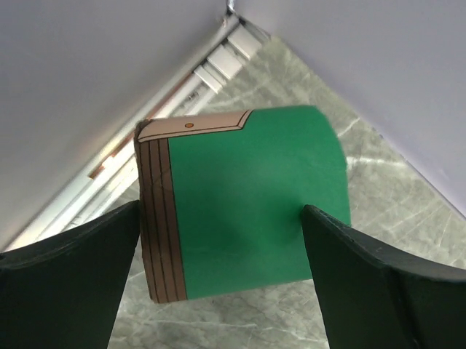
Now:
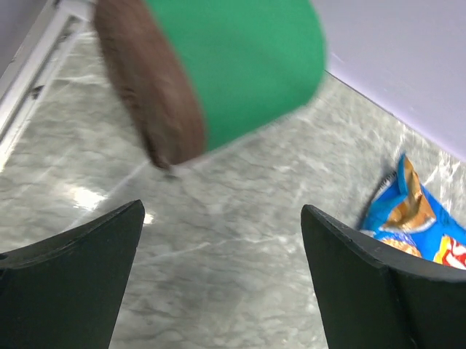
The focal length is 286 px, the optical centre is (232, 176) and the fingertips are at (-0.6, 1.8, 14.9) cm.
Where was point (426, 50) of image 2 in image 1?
out of view
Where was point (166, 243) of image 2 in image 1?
[218, 313]
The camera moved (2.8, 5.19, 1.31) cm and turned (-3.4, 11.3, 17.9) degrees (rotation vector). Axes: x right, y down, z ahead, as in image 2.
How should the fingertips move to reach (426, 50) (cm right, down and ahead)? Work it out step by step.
Match in image 1: out of view, so can't triangulate
Depth ≈ 25.0 cm
Right of the camera ≈ 17.2 cm
Down from the camera ≈ -11.2 cm
From the fingertips = (right, down, depth) − fingertips = (17.2, -11.2, 25.0) − (-0.6, 1.8, 14.9) = (17.8, -13.0, 10.1) cm
Would the fingertips close on that exact spot? no
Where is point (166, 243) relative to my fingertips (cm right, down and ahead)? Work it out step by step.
Match in image 1: (218, 313)
Lens distortion: small
With the camera's turn undone = (218, 313) rotated by (3.4, -11.3, -17.9) degrees = (203, 301)
Parallax in y = 301 − 243 = 58 px
Pixels from centre = 301 − 176 = 125 px
Depth = (focal length × move down − pixels from centre × move ahead) / parallax = (286 × 5.19 − 125 × 1.31) / 58 = (1484.34 − 163.75) / 58 = 1320.59 / 58 = 22.8 cm
Right of the camera = (x − centre x) × depth / focal length = (166 − 232) × 22.8 / 286 = -5.3 cm
Down from the camera = (y − centre y) × depth / focal length = (243 − 176) × 22.8 / 286 = 5.3 cm
From the fingertips = (right, down, depth) − fingertips = (-5.3, 5.3, 22.8) − (-0.6, 1.8, 14.9) = (-4.7, 3.5, 7.9) cm
Would the fingertips close on that exact spot? no
